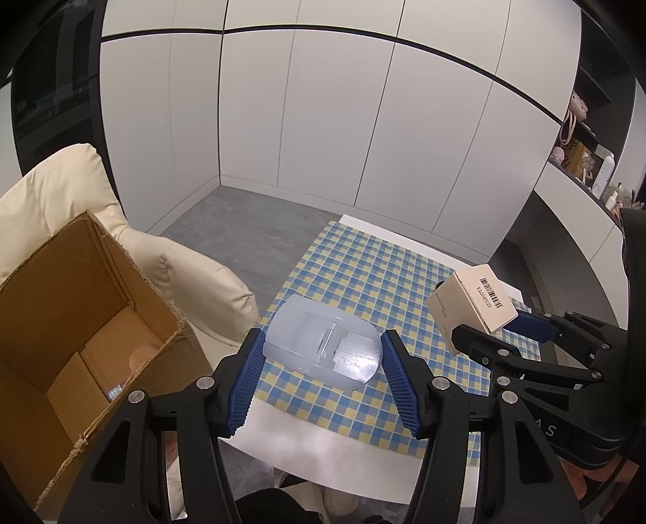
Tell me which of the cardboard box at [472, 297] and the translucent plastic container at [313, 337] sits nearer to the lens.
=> The translucent plastic container.
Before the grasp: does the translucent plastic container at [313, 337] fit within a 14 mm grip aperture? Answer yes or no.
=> No.
